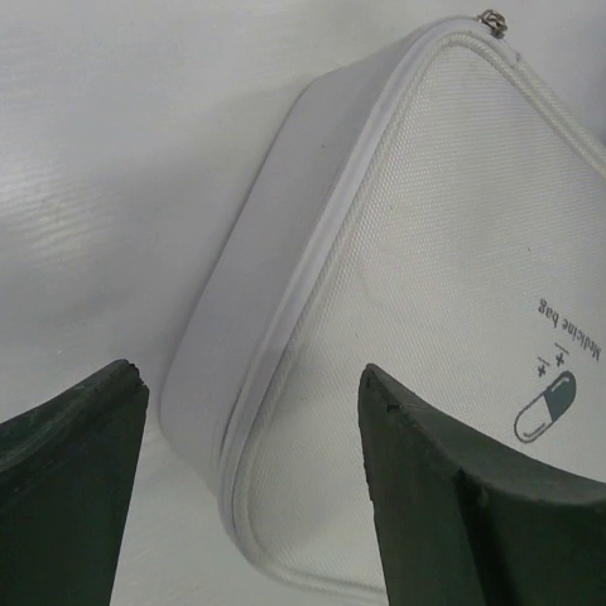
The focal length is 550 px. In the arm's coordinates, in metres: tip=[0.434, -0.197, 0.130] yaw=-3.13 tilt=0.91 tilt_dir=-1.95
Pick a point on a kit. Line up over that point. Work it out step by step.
Kit: pixel (481, 277)
Going straight down, the gripper lands at: (147, 328)
Gap right in the image ≈ 0.109 m
Gap up in the image ≈ 0.025 m
Image right, in the arm's axes = (cos(yaw), sin(yaw)) = (cos(-3.13), sin(-3.13)) = (-1.000, -0.012)
Image up, in the arm's axes = (-sin(yaw), cos(yaw)) = (0.012, -1.000)
Move = gap right × image right + gap up × image up = 0.109 × (-1.000, -0.012) + 0.025 × (0.012, -1.000) = (-0.109, -0.026) m
Target = tip + move = (0.434, -0.197) + (-0.109, -0.026) = (0.325, -0.223) m
Distance to move = √((-0.109)² + (-0.026)²) = 0.112 m
Lined up before the move (within 0.02 m)? 0.112 ≥ 0.02, so no
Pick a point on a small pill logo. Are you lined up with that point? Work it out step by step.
Small pill logo: pixel (547, 407)
Going straight down, the gripper lands at: (147, 328)
Gap right in the image ≈ 0.151 m
Gap up in the image ≈ -0.032 m
Image right, in the arm's axes = (cos(yaw), sin(yaw)) = (cos(-3.13), sin(-3.13)) = (-1.000, -0.012)
Image up, in the arm's axes = (-sin(yaw), cos(yaw)) = (0.012, -1.000)
Move = gap right × image right + gap up × image up = 0.151 × (-1.000, -0.012) + (-0.032) × (0.012, -1.000) = (-0.151, 0.030) m
Target = tip + move = (0.434, -0.197) + (-0.151, 0.030) = (0.283, -0.167) m
Distance to move = √((-0.151)² + 0.030²) = 0.154 m
Lined up (within 0.02 m)? 0.154 ≥ 0.02, so no
